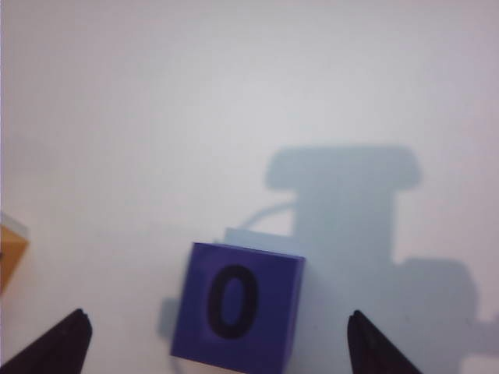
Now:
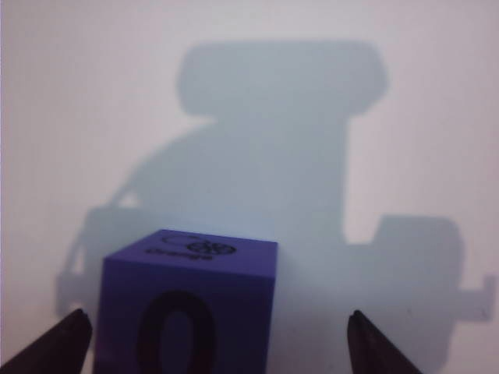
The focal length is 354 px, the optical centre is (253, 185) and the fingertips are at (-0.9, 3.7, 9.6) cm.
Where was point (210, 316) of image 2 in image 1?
[257, 282]
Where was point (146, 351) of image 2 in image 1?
[216, 303]
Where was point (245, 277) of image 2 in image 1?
[281, 259]
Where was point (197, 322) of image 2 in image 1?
[249, 286]
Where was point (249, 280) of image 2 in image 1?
[283, 260]
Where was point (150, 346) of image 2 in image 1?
[218, 300]
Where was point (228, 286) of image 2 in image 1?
[270, 263]
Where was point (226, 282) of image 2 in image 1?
[269, 261]
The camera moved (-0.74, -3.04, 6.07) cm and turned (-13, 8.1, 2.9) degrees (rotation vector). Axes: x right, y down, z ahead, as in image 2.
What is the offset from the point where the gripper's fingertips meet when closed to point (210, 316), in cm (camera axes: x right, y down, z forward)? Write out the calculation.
Same point in image 1: (257, 282)
Lens distortion: small
With the camera's turn undone = (257, 282) rotated by (13, -8.1, -2.9) degrees = (210, 201)
Disparity in y = 201 − 316 = -115 px
Pixels from centre = 201 − 185 = 16 px
Depth = (focal length × move down − pixels from centre × move ahead) / disparity = (354 × (-3.04) − 16 × 6.07) / (-115) = (-1076.16 − 97.12) / (-115) = -1173.28 / (-115) = 10.2 cm
Right of the camera = (x − centre x) × depth / focal length = (210 − 253) × 10.2 / 354 = -1.2 cm
Down from the camera = (y − centre y) × depth / focal length = (316 − 185) × 10.2 / 354 = 3.8 cm
From the fingertips = (right, down, depth) − fingertips = (-1.2, 3.8, 10.2) − (-0.9, 3.7, 9.6) = (-0.3, 0.1, 0.6) cm
Between the fingers? maybe
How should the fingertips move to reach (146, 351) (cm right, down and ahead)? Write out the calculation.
Same point in image 1: (216, 303)
Lens distortion: small
With the camera's turn undone = (216, 303) rotated by (13, -8.1, -2.9) degrees = (171, 223)
Disparity in y = 223 − 351 = -128 px
Pixels from centre = 223 − 185 = 38 px
Depth = (focal length × move down − pixels from centre × move ahead) / disparity = (354 × (-3.04) − 38 × 6.07) / (-128) = (-1076.16 − 230.66) / (-128) = -1306.82 / (-128) = 10.2 cm
Right of the camera = (x − centre x) × depth / focal length = (146 − 253) × 10.2 / 354 = -3.1 cm
Down from the camera = (y − centre y) × depth / focal length = (351 − 185) × 10.2 / 354 = 4.8 cm
From the fingertips = (right, down, depth) − fingertips = (-3.1, 4.8, 10.2) − (-0.9, 3.7, 9.6) = (-2.2, 1.1, 0.6) cm
Between the fingers? maybe
